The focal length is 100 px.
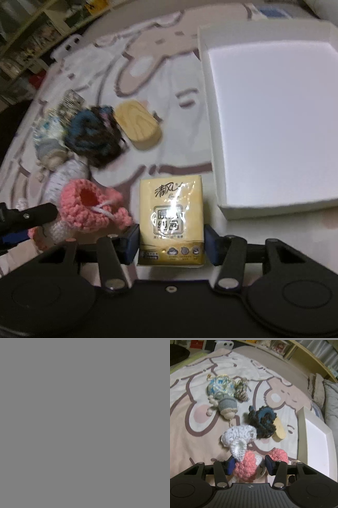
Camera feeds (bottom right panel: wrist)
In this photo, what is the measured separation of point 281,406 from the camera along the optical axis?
15.11 inches

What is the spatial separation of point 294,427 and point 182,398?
0.392 metres

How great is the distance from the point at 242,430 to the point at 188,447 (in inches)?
4.68

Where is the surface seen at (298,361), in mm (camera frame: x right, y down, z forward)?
(598, -844, 980)

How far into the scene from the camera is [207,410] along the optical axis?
0.218 metres

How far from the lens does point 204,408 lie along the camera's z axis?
221mm

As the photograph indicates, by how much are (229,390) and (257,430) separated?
0.479ft

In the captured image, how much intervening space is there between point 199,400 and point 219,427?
9.7 centimetres

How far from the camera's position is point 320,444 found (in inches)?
15.23

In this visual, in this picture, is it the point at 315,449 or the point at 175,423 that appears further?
the point at 315,449

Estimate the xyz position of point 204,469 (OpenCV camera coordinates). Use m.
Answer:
(-0.050, 0.045, 0.080)

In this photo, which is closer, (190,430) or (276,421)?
(190,430)

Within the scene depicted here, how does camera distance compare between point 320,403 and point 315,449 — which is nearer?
point 315,449

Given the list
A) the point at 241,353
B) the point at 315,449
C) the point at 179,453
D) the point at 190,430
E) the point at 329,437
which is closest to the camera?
the point at 179,453

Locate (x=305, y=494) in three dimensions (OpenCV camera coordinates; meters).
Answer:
(0.033, 0.043, 0.042)

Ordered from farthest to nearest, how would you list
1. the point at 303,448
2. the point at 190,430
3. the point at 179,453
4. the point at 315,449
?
the point at 315,449
the point at 303,448
the point at 190,430
the point at 179,453

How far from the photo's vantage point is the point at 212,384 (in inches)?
9.54

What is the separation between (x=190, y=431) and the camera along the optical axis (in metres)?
0.176

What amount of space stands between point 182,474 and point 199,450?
122 millimetres

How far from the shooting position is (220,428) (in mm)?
216

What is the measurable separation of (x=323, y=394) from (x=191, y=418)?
0.932 metres

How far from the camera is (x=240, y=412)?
0.270 meters

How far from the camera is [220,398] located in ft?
0.792
